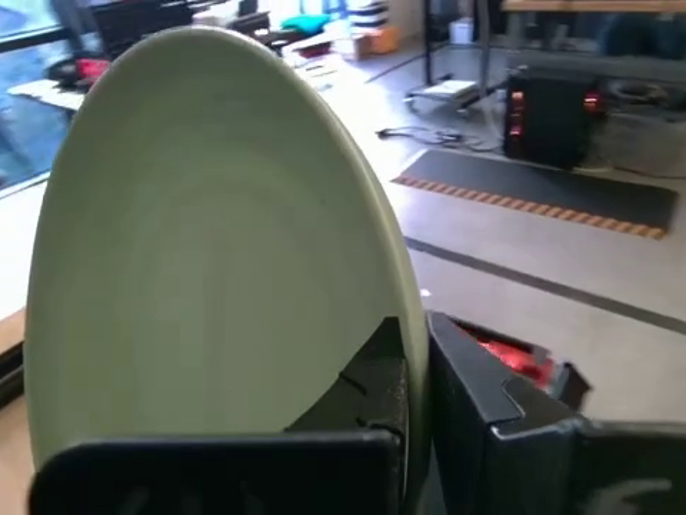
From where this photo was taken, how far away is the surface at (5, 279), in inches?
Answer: Estimated at 93.3 in.
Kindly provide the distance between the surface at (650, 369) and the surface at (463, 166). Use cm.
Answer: Somewhere around 171.3 cm.
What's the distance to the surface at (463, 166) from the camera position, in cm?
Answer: Around 289.4 cm.
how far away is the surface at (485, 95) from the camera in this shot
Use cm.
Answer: It's 357.8 cm away.
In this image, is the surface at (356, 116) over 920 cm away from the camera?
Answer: no
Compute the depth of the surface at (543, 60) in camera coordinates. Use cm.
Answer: The camera is 268.2 cm from the surface at (543, 60).
